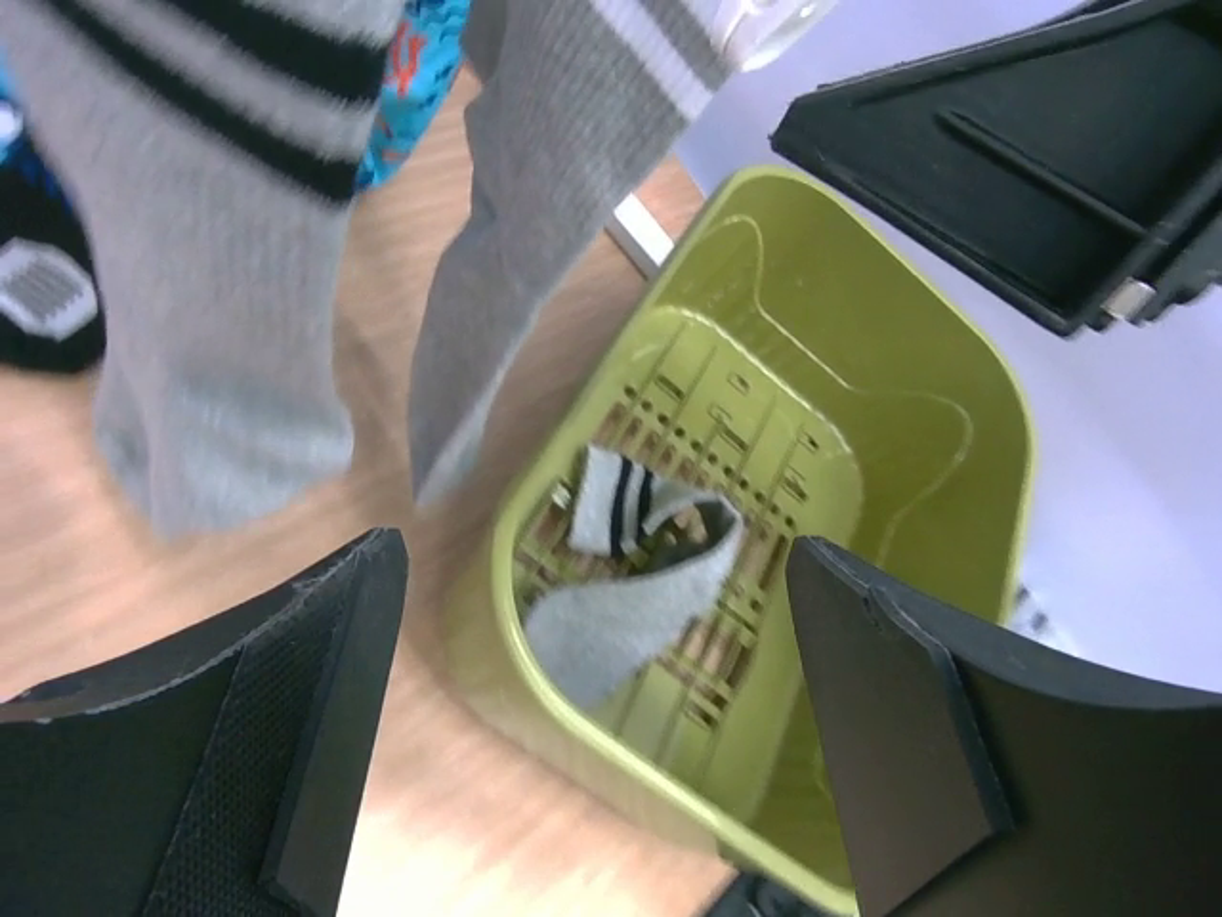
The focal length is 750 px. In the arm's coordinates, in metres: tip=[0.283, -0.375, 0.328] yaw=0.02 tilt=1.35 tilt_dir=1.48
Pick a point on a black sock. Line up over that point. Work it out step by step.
Black sock: at (52, 329)
Spot straight below the gripper: (340, 724)
Error right in the image ≈ -0.169 m
Error up in the image ≈ 0.170 m
Image right, in the arm's axes = (cos(yaw), sin(yaw)) = (cos(0.02), sin(0.02)) = (1.000, 0.020)
Image up, in the arm's axes = (-sin(yaw), cos(yaw)) = (-0.020, 1.000)
Move = error right × image right + error up × image up = -0.169 × (1.000, 0.020) + 0.170 × (-0.020, 1.000) = (-0.172, 0.167) m
Goal = tip + move = (0.283, -0.375) + (-0.172, 0.167) = (0.111, -0.208) m
Length of the move = √((-0.172)² + 0.167²) = 0.240 m
Lined up before the move (within 0.02 m)? 0.240 ≥ 0.02, so no
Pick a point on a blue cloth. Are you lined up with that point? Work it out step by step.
Blue cloth: at (426, 48)
Spot straight below the gripper: (340, 724)
Error right in the image ≈ -0.027 m (measured parallel to the ground, though from here the point appears right of the landing spot)
Error up in the image ≈ 0.329 m
Image right, in the arm's axes = (cos(yaw), sin(yaw)) = (cos(0.02), sin(0.02)) = (1.000, 0.020)
Image up, in the arm's axes = (-sin(yaw), cos(yaw)) = (-0.020, 1.000)
Move = error right × image right + error up × image up = -0.027 × (1.000, 0.020) + 0.329 × (-0.020, 1.000) = (-0.034, 0.328) m
Goal = tip + move = (0.283, -0.375) + (-0.034, 0.328) = (0.249, -0.047) m
Length of the move = √((-0.034)² + 0.328²) = 0.330 m
Lined up (within 0.02 m)? 0.330 ≥ 0.02, so no
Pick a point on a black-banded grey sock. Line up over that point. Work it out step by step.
Black-banded grey sock: at (592, 631)
Spot straight below the gripper: (340, 724)
Error right in the image ≈ 0.124 m
Error up in the image ≈ 0.051 m
Image right, in the arm's axes = (cos(yaw), sin(yaw)) = (cos(0.02), sin(0.02)) = (1.000, 0.020)
Image up, in the arm's axes = (-sin(yaw), cos(yaw)) = (-0.020, 1.000)
Move = error right × image right + error up × image up = 0.124 × (1.000, 0.020) + 0.051 × (-0.020, 1.000) = (0.123, 0.053) m
Goal = tip + move = (0.283, -0.375) + (0.123, 0.053) = (0.406, -0.322) m
Length of the move = √(0.123² + 0.053²) = 0.134 m
Lined up before the move (within 0.02 m)? 0.134 ≥ 0.02, so no
